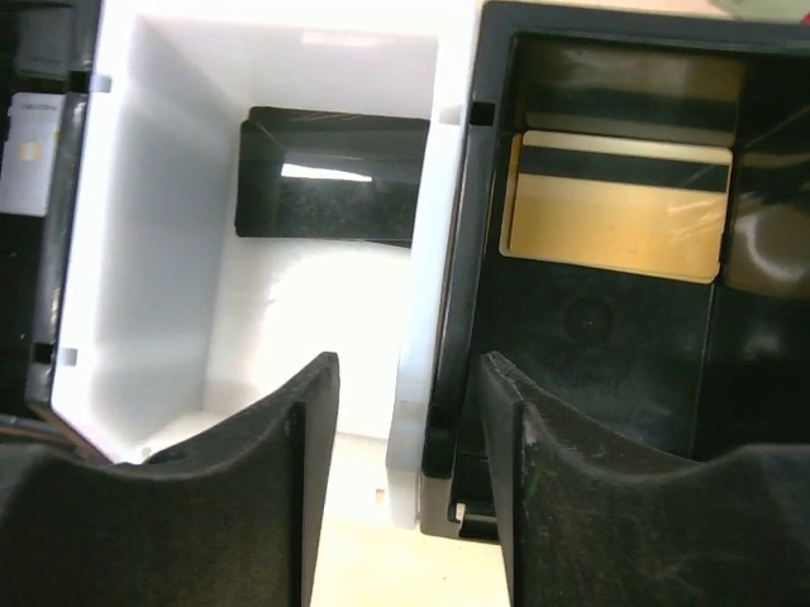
Operator: Work out how far the gripper fingertips are from the pale card at (31,152). Give it in mm. Use a full sentence.
Robot: The distance separating the pale card at (31,152) from the fingertips is 221 millimeters.
Operator: Moving forward 200 millimeters along where it's aimed, does the hand stay short of the gold card at (616,214)?
Robot: no
Operator: How far is the tray at (152,278) from the end effector fingertips? Give it in mm. Use a full sentence.
Robot: The distance separating the tray at (152,278) from the fingertips is 106 millimeters.
Operator: So is the gold card at (616,214) left of the fingers, or right of them? Use a full sentence.
Robot: The side of the gripper that the gold card at (616,214) is on is the right.
Operator: Left or right of the claw is the glossy black card at (332,176)? Use a full sentence.
Robot: Relative to my fingers, the glossy black card at (332,176) is on my left.
Operator: Tell me how much farther the gripper must advance to line up with the glossy black card at (332,176). Give it in mm. Use a full sentence.
Robot: Along the gripper's pointing direction, the glossy black card at (332,176) lies ahead of the fingertips by 105 millimeters.
